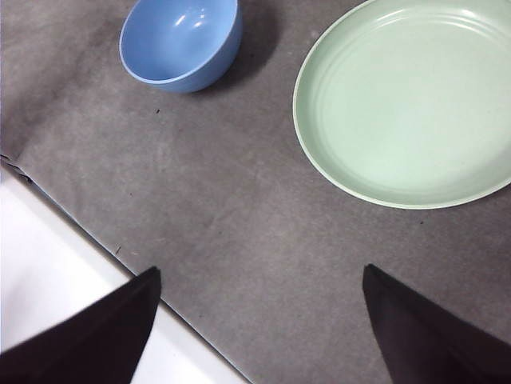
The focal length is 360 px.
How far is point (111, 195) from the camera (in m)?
0.39
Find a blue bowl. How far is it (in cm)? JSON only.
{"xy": [180, 41], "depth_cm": 41.8}
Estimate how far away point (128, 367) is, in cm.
10.0
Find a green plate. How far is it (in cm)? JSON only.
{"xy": [408, 99], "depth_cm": 30.9}
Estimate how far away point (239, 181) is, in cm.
34.5
